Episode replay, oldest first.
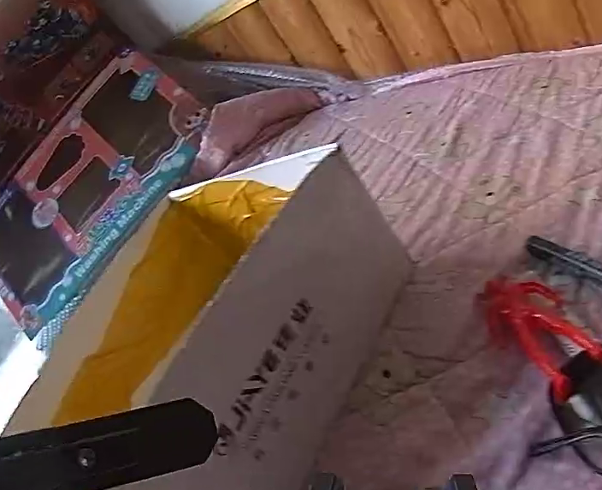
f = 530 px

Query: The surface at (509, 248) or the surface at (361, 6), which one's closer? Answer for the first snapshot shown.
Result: The surface at (509, 248)
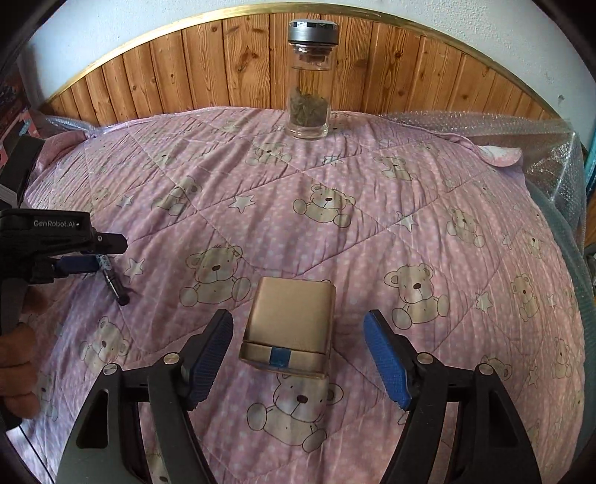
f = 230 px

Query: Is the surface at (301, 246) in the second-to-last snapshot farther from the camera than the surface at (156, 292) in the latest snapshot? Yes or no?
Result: Yes
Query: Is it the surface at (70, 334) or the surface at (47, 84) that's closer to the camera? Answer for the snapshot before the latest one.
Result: The surface at (70, 334)
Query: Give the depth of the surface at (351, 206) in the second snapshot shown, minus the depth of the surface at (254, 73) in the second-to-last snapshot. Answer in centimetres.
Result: -63.4 centimetres
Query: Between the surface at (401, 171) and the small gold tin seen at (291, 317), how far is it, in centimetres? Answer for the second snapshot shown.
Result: About 25.9 centimetres
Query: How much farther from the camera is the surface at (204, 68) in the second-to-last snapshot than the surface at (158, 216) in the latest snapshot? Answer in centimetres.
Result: 68.3 centimetres
